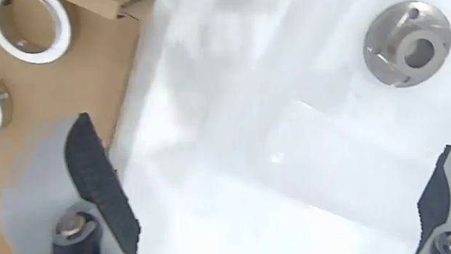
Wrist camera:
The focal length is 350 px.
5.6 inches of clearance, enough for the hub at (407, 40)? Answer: Yes.
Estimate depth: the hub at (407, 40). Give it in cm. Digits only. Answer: 20.6
